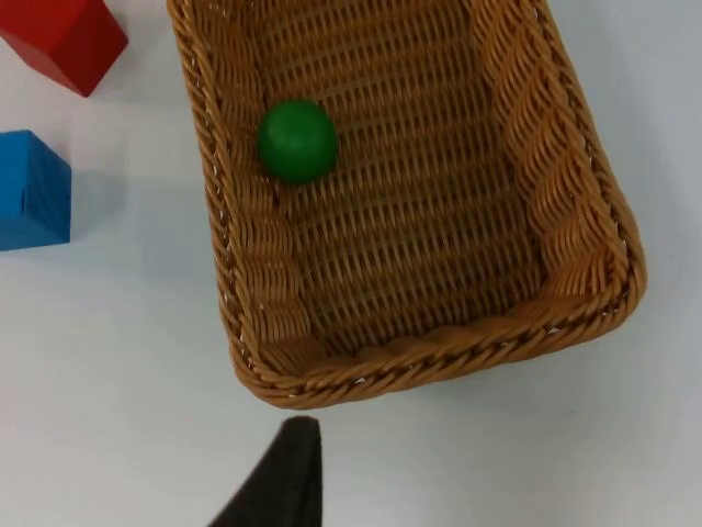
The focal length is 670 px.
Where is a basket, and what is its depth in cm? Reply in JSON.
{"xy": [236, 253], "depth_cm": 31.6}
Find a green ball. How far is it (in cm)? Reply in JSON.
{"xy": [297, 142], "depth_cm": 34.6}
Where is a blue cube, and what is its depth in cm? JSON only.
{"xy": [32, 190], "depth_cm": 36.1}
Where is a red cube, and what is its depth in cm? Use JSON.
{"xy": [65, 37], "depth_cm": 38.0}
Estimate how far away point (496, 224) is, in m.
0.366
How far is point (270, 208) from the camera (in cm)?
36.3
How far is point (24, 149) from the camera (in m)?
0.360
